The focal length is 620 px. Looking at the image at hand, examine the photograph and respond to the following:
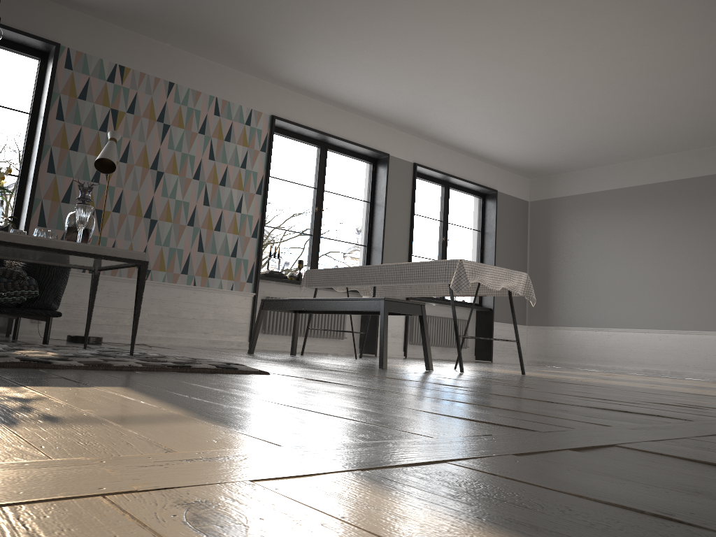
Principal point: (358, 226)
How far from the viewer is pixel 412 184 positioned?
8.43 meters

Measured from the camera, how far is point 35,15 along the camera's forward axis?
5.53 m

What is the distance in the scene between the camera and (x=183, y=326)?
6133 mm

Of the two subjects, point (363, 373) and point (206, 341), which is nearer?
point (363, 373)

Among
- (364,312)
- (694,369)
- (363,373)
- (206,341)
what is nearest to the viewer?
(363,373)

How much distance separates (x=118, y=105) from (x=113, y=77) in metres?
0.28

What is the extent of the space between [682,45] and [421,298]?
451 cm

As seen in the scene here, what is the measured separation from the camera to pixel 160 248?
606cm

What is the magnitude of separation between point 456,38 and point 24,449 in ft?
18.2

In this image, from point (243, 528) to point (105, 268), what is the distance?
3136 mm

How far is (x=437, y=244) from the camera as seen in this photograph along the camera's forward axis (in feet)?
178

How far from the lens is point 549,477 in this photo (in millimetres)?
808

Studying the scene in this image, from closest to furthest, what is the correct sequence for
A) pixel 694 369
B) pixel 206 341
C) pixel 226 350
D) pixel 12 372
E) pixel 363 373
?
pixel 12 372 < pixel 363 373 < pixel 226 350 < pixel 206 341 < pixel 694 369

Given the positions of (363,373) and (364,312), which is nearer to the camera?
(363,373)

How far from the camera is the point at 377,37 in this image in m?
5.86

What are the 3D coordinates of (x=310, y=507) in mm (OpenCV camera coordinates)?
(-45, 266, 585)

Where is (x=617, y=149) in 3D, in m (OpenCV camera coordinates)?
(3.56, -1.05, 8.48)

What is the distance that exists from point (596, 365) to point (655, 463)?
27.8 feet

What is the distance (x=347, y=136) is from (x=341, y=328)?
239 centimetres

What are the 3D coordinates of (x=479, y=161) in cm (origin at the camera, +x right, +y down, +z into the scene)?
(185, -99, 943)

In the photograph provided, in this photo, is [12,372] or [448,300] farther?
[448,300]

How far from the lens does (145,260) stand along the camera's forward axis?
296 centimetres

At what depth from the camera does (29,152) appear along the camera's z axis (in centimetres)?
557
